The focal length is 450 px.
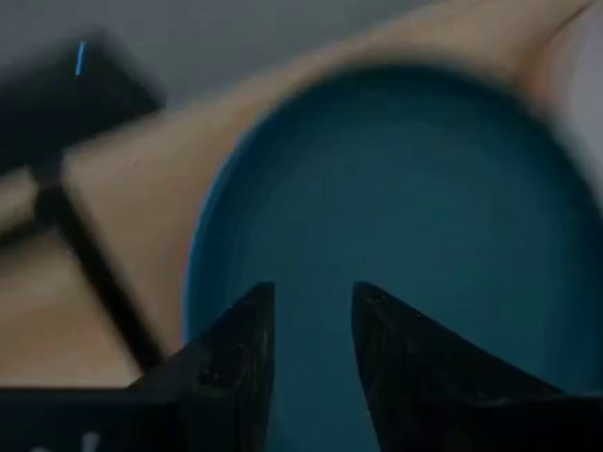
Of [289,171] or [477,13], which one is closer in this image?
[289,171]

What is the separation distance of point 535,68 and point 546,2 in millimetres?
39

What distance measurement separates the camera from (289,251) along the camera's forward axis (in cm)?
17.7

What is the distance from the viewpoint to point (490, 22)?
0.230 m

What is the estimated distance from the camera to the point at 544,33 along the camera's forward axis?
235mm

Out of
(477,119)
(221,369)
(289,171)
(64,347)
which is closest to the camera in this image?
(221,369)

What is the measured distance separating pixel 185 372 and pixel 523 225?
0.629 feet

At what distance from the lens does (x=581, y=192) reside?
209 mm

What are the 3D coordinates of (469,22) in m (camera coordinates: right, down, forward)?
(0.083, -0.101, 0.226)

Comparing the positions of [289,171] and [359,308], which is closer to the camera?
[359,308]

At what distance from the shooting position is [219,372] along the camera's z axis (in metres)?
0.063

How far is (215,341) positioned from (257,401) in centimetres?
1.2

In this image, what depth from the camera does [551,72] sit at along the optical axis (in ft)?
0.721

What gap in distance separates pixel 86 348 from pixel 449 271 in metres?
0.233

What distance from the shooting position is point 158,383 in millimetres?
60

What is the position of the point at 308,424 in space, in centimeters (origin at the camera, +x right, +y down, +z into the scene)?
(0.3, 8.4, 18.8)

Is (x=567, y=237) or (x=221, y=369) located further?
(x=567, y=237)

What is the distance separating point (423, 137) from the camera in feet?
0.653

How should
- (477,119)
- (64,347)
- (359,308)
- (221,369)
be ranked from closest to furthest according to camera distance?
1. (221,369)
2. (359,308)
3. (477,119)
4. (64,347)

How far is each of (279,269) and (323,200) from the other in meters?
0.033

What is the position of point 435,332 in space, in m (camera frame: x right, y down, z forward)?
(0.023, 0.018, 0.079)

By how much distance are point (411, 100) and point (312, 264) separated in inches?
3.29

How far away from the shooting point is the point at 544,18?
0.236 meters
